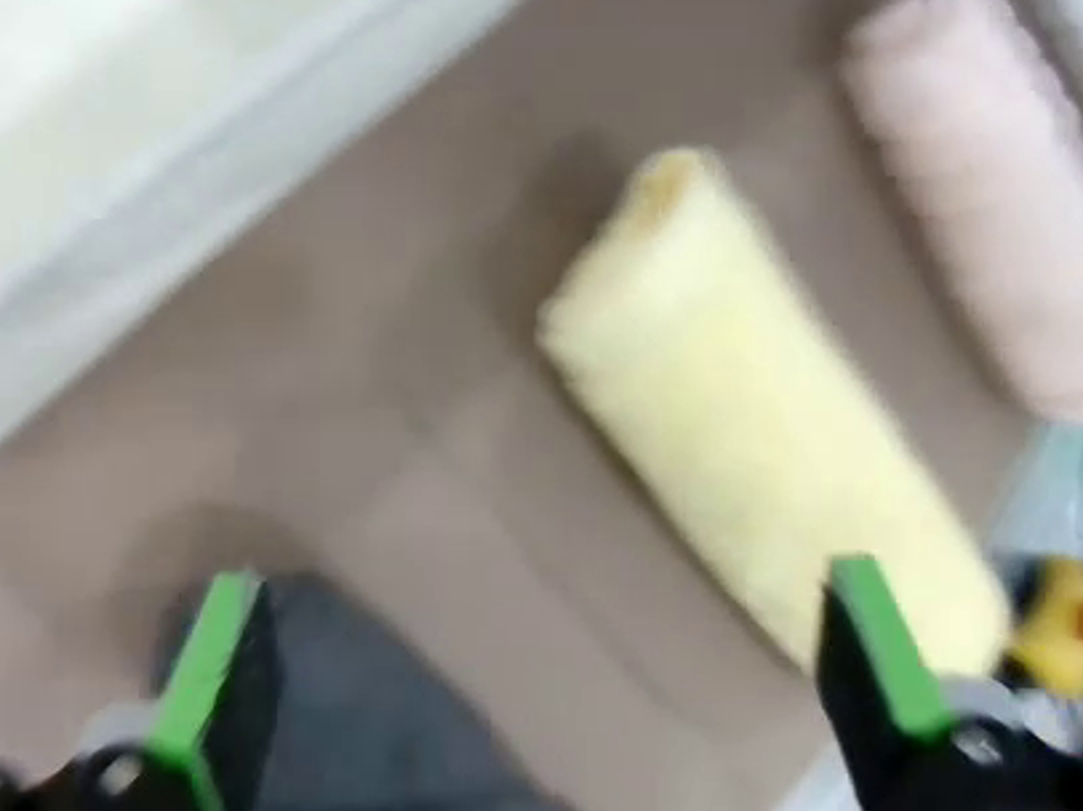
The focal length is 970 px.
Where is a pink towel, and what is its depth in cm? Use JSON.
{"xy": [1033, 238], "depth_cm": 37.2}
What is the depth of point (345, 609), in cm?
26.5
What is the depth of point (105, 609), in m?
0.275
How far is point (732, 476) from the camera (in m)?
0.305
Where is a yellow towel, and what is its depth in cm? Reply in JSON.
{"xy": [678, 329], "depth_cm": 29.3}
